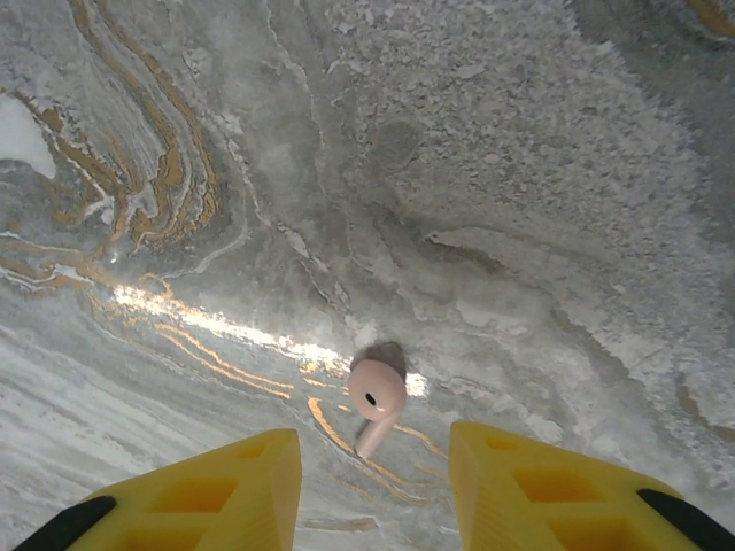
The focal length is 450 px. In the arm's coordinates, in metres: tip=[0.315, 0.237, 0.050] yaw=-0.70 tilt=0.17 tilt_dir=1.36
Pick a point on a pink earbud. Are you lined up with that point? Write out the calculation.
Pink earbud: at (376, 396)
Spot straight below the gripper: (381, 373)
Gap right in the image ≈ -0.002 m
Gap up in the image ≈ -0.006 m
Image right, in the arm's axes = (cos(yaw), sin(yaw)) = (cos(-0.70), sin(-0.70)) = (0.765, -0.644)
Image up, in the arm's axes = (-sin(yaw), cos(yaw)) = (0.644, 0.765)
Move = gap right × image right + gap up × image up = -0.002 × (0.765, -0.644) + (-0.006) × (0.644, 0.765) = (-0.005, -0.003) m
New position = tip + move = (0.315, 0.237) + (-0.005, -0.003) = (0.310, 0.234) m
Length of the move = √((-0.005)² + (-0.003)²) = 0.006 m
Lined up (within 0.02 m)? 0.006 < 0.02, so yes
